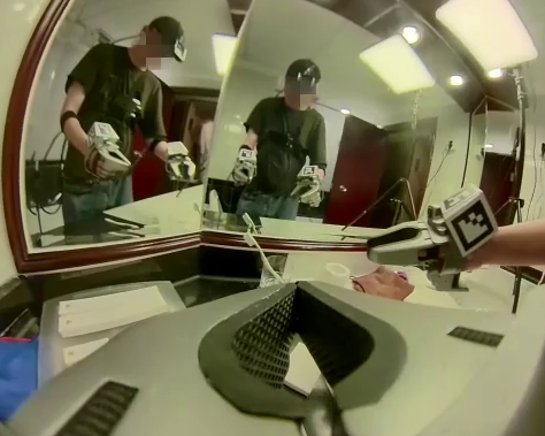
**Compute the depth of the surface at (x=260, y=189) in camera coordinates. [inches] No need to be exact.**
42 in

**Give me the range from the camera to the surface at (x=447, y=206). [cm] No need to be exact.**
17 cm

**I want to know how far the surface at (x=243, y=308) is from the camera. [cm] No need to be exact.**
8 cm

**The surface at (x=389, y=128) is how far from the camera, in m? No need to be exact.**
1.81 m

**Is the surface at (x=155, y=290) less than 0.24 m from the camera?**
no

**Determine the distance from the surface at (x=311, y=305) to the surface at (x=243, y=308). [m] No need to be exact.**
0.04 m

